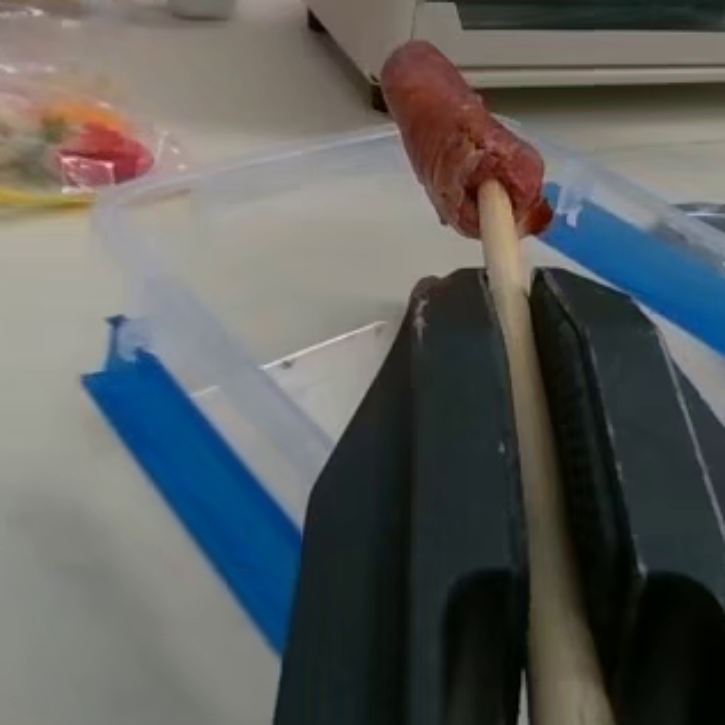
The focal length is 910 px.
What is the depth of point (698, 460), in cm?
6.7
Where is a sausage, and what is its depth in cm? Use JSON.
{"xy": [460, 147], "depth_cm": 12.9}
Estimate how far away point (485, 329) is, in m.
0.079
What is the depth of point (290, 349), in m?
0.274
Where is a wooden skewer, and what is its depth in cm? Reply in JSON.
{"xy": [572, 723], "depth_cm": 6.2}
